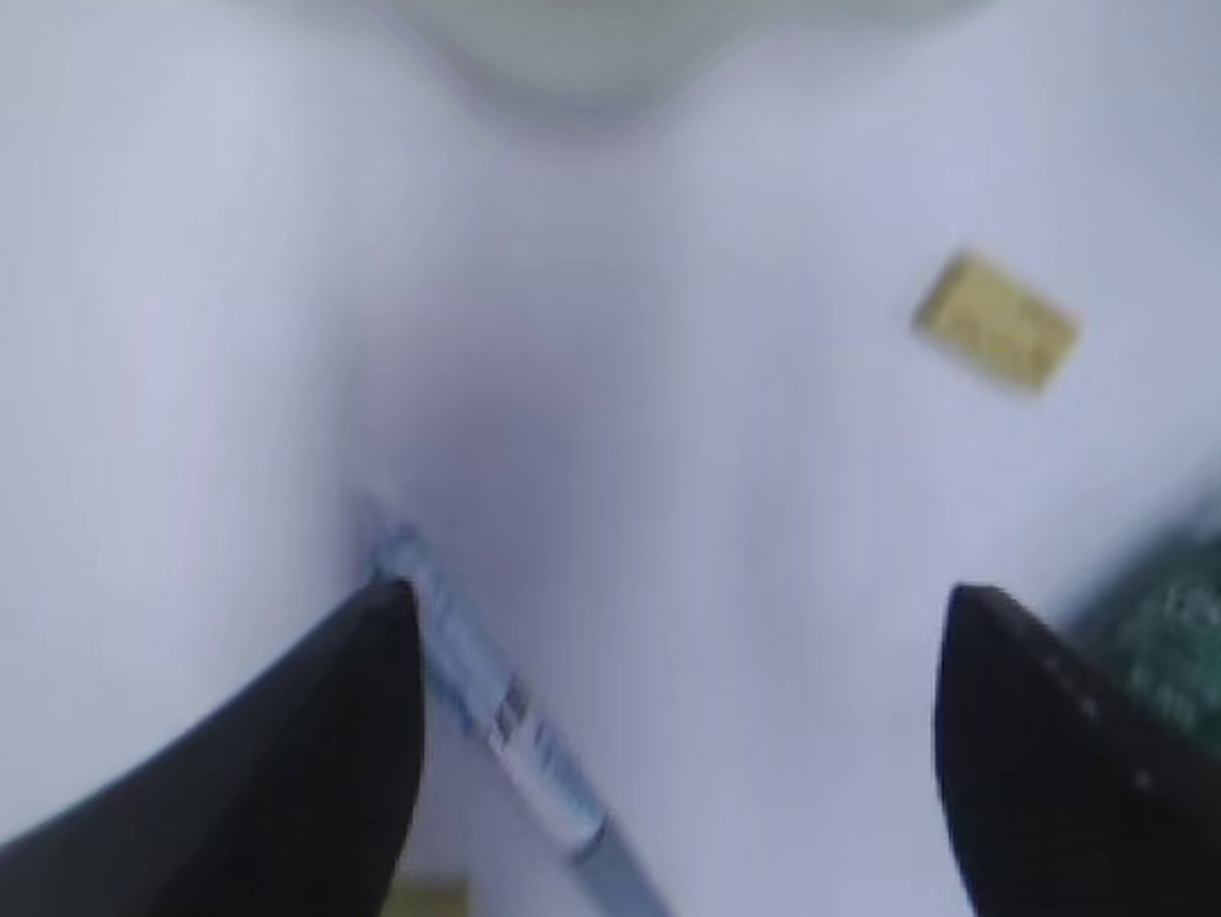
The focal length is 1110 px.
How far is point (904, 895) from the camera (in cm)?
27.6
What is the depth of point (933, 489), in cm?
26.0
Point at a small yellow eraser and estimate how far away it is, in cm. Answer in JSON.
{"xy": [979, 309], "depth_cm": 24.4}
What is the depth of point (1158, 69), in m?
0.258
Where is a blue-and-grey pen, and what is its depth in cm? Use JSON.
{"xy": [468, 672], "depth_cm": 23.3}
